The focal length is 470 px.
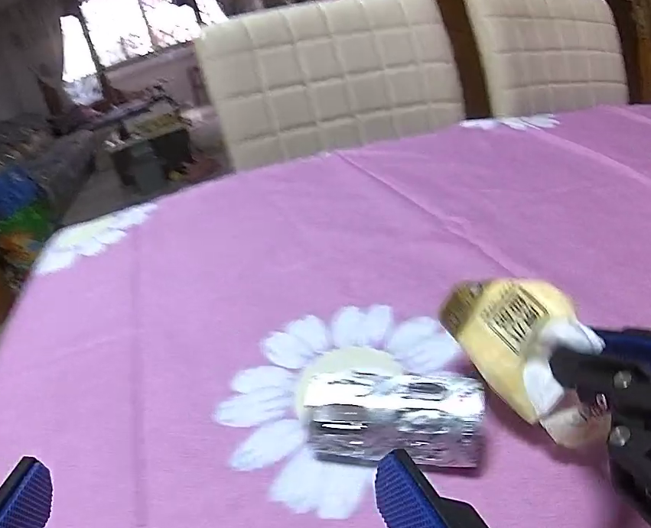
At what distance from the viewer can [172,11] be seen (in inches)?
196.09

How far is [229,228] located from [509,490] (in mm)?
344

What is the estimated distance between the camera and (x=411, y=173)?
1.624 ft

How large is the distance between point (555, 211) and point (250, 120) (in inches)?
17.80

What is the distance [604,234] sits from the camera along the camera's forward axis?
344 mm

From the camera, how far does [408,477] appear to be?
101 millimetres

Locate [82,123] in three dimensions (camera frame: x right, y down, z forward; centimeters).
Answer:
(-281.0, -180.5, 498.4)

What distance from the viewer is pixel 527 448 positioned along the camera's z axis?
19.2cm

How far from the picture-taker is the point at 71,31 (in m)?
4.646

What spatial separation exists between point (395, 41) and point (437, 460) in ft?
2.235

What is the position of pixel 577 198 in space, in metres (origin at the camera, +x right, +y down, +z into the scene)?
(0.244, -0.069, 0.404)

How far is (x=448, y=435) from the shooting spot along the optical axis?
18.2cm

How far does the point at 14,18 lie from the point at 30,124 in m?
1.513

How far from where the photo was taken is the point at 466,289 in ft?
0.735

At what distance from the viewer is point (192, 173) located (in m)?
3.297

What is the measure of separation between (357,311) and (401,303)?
0.029m

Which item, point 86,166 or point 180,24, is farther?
point 180,24

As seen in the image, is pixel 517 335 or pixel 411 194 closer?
pixel 517 335

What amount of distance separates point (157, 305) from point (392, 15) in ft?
1.992

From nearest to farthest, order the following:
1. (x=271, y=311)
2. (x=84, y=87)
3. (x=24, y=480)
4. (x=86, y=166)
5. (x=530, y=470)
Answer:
(x=24, y=480) → (x=530, y=470) → (x=271, y=311) → (x=86, y=166) → (x=84, y=87)

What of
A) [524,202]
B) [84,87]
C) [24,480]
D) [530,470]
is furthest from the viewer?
[84,87]

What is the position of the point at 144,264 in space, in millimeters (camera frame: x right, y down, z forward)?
(-164, -1, 407)

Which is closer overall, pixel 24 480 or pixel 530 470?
pixel 24 480
